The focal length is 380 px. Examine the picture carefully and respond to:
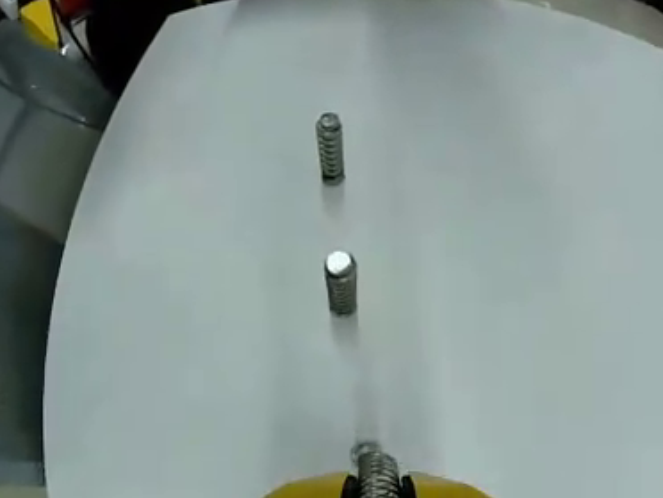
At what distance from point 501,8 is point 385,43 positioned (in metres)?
0.223

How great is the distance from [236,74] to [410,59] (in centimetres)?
17.0

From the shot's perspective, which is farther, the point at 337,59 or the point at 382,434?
the point at 337,59

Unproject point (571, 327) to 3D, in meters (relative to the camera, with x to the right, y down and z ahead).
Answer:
(0.156, 0.047, 0.208)

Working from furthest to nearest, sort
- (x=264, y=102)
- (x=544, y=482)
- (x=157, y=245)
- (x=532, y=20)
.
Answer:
(x=532, y=20) > (x=264, y=102) > (x=157, y=245) > (x=544, y=482)

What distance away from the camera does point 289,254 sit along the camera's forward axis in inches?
9.51

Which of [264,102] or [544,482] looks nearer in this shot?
[544,482]

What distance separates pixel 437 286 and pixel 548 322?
0.078 meters

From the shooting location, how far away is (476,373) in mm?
199

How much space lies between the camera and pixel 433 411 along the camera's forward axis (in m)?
0.191

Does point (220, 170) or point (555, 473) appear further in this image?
point (220, 170)

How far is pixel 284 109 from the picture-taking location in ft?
1.008

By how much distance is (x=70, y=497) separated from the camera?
0.171 m

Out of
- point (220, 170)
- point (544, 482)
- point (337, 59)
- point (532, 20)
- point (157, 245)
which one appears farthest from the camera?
point (532, 20)

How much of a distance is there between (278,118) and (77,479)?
312mm

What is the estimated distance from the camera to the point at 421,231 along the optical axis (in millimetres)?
244

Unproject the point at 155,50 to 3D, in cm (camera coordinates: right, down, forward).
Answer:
(-22.1, -25.5, 39.0)

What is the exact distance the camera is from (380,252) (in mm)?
238

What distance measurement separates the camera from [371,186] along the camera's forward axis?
26.3 cm

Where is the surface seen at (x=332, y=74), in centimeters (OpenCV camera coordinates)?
(-0.3, -16.5, 32.9)

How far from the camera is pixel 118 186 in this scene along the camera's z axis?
0.933ft

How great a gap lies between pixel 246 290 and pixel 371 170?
122 mm

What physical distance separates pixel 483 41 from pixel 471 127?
163 millimetres
